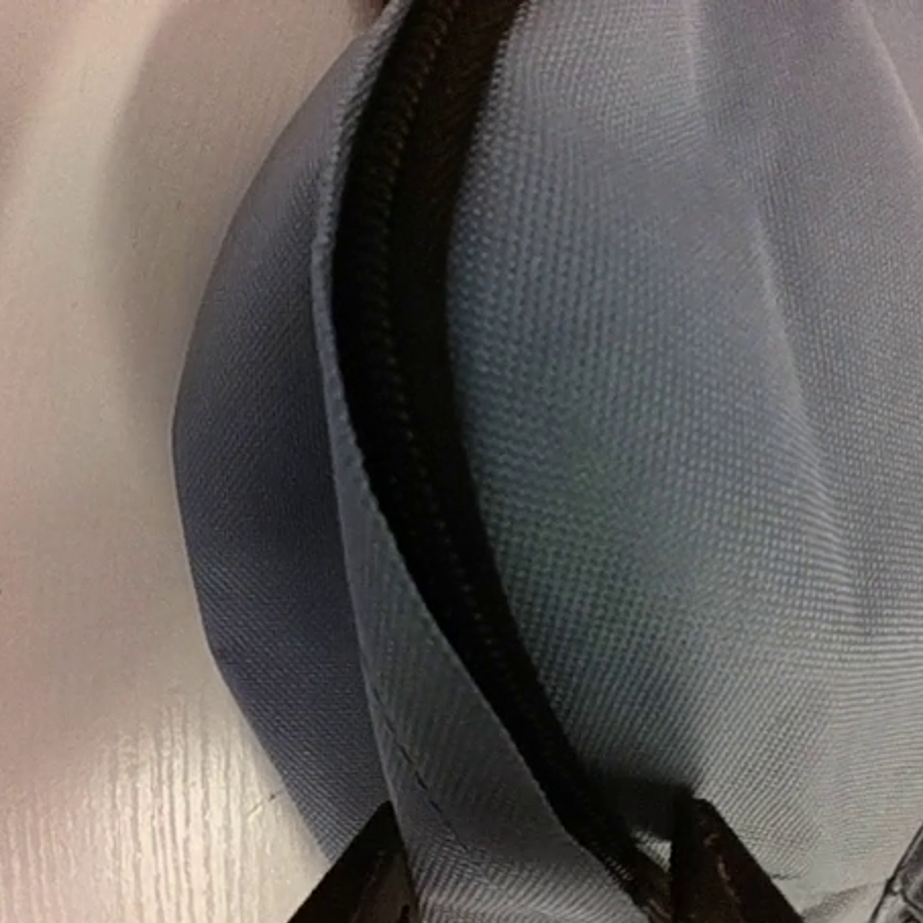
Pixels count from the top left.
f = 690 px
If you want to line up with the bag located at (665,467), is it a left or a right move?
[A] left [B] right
B
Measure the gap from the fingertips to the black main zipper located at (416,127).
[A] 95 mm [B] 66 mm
A
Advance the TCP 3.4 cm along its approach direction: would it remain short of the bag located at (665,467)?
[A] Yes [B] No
B
